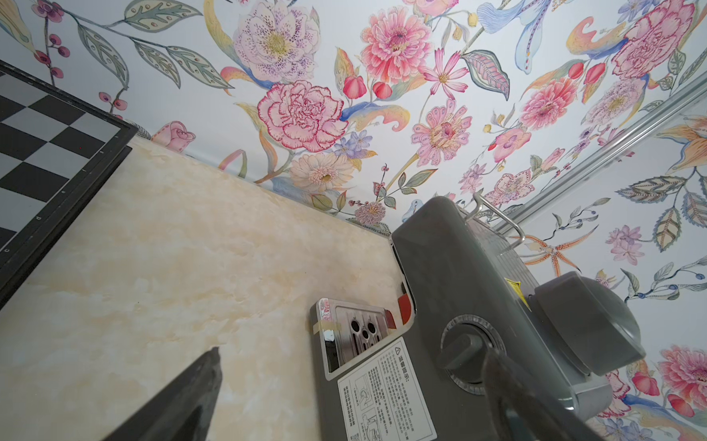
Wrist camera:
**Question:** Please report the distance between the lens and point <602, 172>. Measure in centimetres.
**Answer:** 76.4 cm.

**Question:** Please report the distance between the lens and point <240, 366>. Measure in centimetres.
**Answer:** 31.3 cm.

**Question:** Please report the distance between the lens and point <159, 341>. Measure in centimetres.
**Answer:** 27.7 cm.

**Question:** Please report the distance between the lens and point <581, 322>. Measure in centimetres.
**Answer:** 20.2 cm.

